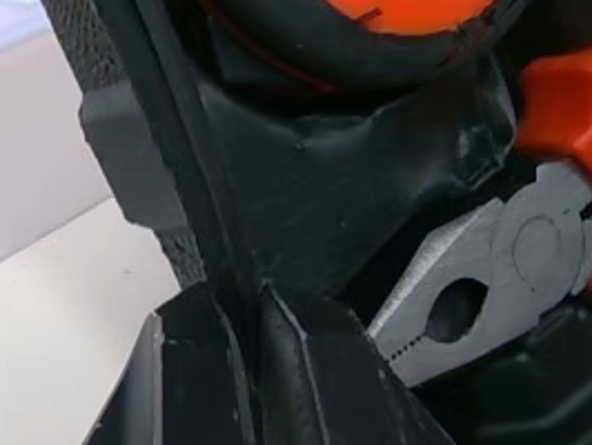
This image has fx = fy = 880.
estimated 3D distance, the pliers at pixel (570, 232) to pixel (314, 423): 8.1 cm
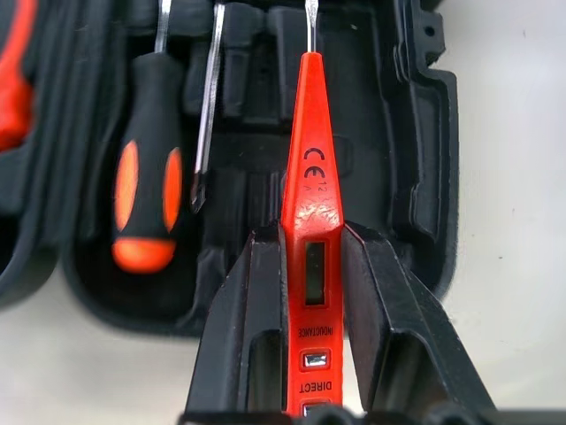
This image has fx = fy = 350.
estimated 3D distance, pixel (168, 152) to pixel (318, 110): 6.1 cm
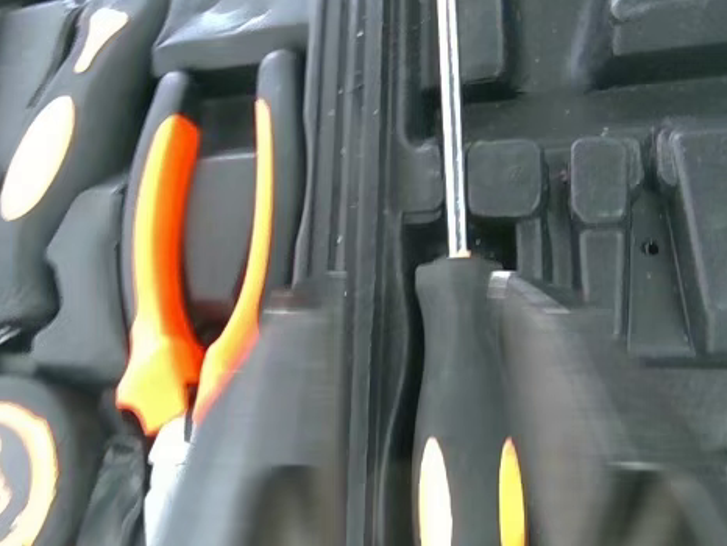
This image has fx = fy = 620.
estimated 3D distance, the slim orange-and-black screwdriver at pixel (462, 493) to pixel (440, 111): 9.3 cm
